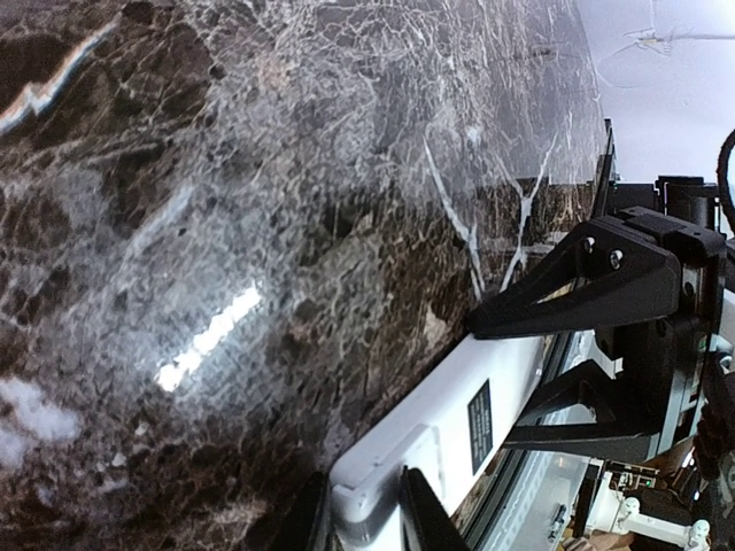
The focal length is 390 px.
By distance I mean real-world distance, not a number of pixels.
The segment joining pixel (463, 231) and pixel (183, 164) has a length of 10.6 centimeters.
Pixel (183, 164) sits 6.6 centimeters from the camera.
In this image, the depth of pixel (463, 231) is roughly 14.4 centimeters.
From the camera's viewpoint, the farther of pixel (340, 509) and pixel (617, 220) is pixel (617, 220).
